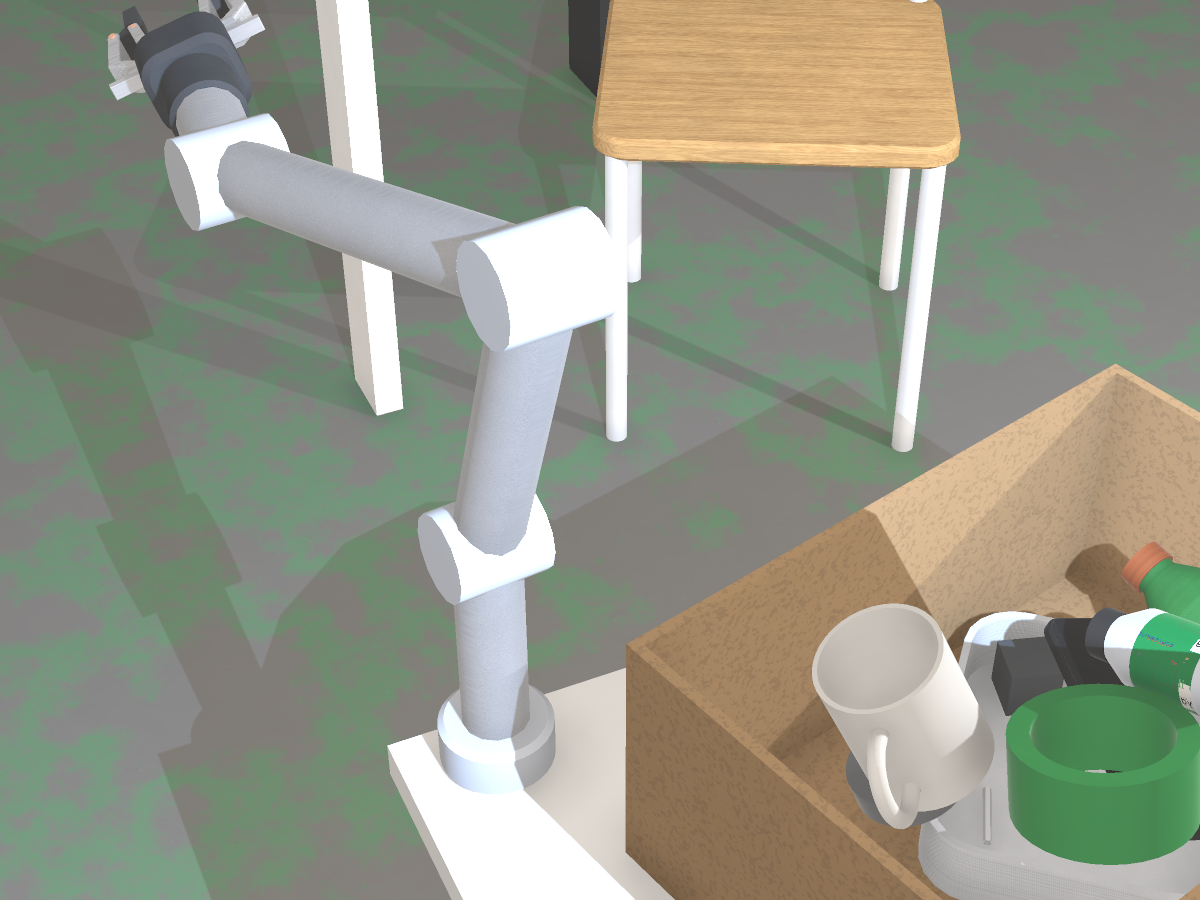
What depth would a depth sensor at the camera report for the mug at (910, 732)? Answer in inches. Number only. 41.3
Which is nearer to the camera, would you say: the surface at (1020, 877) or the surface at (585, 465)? surface at (1020, 877)
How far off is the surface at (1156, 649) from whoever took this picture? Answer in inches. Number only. 42.0
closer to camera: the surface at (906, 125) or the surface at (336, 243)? surface at (336, 243)
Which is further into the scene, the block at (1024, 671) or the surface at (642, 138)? surface at (642, 138)
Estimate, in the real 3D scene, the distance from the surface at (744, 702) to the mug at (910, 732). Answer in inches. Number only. 4.9
